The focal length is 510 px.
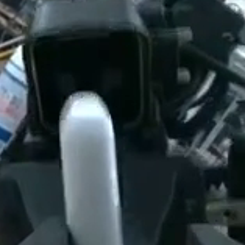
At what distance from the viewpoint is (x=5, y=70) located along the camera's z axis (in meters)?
0.965

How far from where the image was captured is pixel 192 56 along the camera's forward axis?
0.861ft

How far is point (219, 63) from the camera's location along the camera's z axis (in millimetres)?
268

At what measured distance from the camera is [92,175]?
108 mm

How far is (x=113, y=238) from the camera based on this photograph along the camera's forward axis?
0.364 ft

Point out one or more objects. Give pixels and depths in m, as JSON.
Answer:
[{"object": "marker", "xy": [92, 214], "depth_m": 0.109}]

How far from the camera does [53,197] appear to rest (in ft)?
0.564

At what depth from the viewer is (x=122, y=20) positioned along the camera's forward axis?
0.641ft

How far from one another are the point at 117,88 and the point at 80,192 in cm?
10.1

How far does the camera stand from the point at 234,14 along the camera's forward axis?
262 millimetres

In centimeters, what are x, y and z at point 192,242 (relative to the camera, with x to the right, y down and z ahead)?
(1.4, 2.4, 9.9)

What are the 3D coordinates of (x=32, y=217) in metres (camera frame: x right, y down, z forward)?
(-0.030, 0.032, 0.165)
